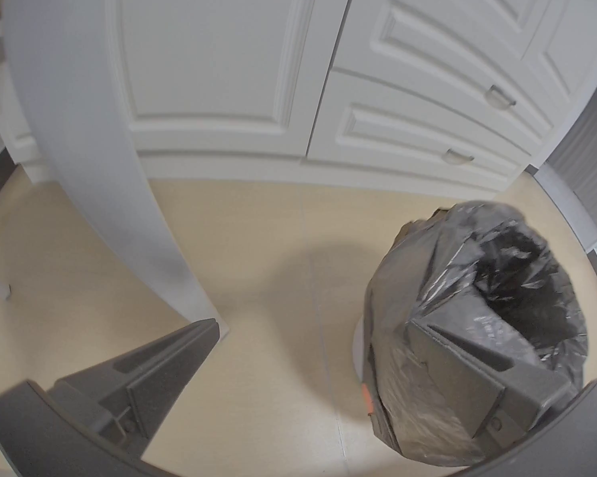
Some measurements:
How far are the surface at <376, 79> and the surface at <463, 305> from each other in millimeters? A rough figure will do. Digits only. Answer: 359
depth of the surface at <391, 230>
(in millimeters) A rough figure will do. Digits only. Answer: 457
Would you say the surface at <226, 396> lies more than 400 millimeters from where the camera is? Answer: No
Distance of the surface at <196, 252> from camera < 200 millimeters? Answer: No
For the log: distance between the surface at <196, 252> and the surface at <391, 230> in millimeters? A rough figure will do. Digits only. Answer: 414
